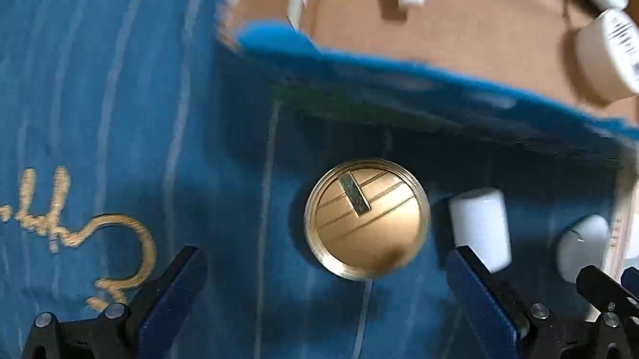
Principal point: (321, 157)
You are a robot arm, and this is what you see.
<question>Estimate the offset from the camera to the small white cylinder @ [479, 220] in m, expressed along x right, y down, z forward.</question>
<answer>(0.082, 0.035, 0.142)</answer>
